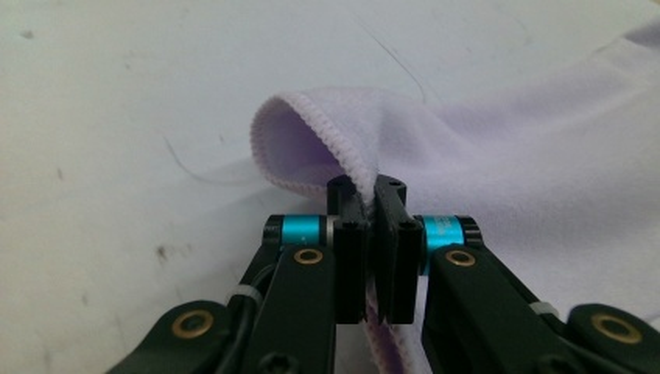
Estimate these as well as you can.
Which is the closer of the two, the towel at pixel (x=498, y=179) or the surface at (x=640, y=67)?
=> It looks like the towel at pixel (x=498, y=179) is nearer.
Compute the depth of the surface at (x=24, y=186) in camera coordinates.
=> That's 132 mm.
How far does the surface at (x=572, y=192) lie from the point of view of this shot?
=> Roughly 166 mm.
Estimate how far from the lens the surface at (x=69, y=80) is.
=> It's about 166 mm away.
